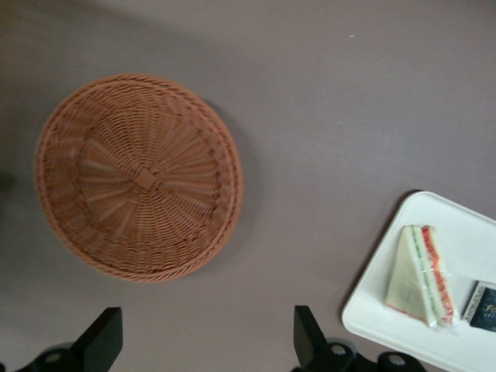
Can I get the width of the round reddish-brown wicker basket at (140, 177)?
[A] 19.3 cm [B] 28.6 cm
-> [B] 28.6 cm
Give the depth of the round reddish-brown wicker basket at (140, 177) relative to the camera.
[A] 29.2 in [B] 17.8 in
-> [B] 17.8 in
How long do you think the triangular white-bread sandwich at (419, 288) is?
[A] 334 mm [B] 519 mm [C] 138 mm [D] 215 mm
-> [C] 138 mm
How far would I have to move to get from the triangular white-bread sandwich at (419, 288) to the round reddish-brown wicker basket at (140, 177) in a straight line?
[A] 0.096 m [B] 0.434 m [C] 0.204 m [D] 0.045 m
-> [B] 0.434 m
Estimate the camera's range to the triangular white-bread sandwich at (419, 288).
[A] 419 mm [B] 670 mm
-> [A] 419 mm
